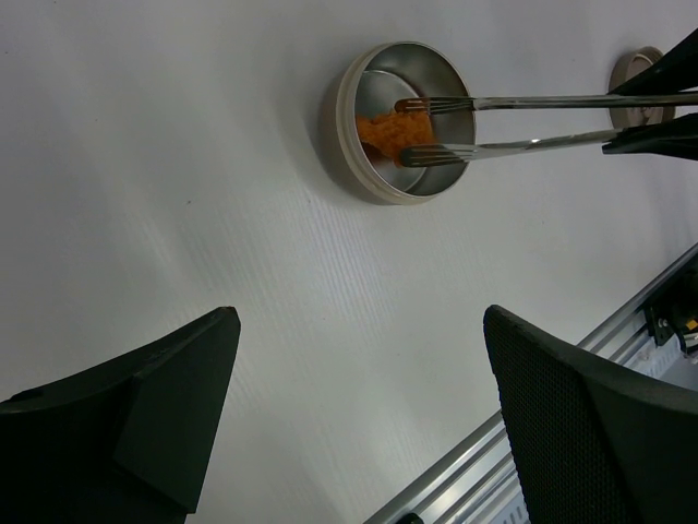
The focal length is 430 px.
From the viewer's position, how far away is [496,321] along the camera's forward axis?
0.442 ft

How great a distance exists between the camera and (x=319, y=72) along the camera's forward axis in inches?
12.55

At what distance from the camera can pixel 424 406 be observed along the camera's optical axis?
0.386 m

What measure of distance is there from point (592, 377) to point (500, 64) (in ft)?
1.317

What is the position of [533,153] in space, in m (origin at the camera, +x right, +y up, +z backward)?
(0.186, 0.113, -0.440)

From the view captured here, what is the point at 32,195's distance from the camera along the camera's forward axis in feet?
0.780

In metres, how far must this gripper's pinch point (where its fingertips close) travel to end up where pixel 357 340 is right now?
0.204

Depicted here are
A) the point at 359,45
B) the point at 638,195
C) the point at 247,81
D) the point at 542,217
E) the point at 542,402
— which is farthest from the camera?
the point at 638,195

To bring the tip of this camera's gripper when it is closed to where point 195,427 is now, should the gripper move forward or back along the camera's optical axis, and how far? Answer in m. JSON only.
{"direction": "back", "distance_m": 0.036}

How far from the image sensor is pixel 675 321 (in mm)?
580

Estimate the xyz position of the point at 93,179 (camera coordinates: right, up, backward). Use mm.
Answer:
(-156, 50, -252)

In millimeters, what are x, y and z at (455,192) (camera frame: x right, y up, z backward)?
(92, 64, -390)

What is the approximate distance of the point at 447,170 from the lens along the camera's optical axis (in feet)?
1.123

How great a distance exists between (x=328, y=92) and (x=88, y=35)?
0.155 metres

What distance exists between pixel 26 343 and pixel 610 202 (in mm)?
579

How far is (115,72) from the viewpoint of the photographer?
0.834ft

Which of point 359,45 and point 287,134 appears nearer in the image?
point 287,134

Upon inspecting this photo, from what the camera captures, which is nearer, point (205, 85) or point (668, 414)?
point (668, 414)

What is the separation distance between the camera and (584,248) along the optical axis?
0.491 meters

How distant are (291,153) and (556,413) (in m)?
0.262

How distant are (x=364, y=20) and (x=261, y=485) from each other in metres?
0.366

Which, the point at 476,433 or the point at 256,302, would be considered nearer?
the point at 256,302

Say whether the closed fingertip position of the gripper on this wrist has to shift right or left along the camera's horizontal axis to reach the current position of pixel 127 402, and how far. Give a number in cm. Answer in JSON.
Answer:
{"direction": "left", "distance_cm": 4.5}

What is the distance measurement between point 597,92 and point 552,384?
0.509m

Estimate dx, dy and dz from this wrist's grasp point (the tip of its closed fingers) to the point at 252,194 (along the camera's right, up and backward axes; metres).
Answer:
(-0.073, 0.067, -0.150)

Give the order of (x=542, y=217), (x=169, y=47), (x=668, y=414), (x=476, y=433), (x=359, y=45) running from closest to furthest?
(x=668, y=414) → (x=169, y=47) → (x=359, y=45) → (x=476, y=433) → (x=542, y=217)

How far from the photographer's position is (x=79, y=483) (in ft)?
0.225
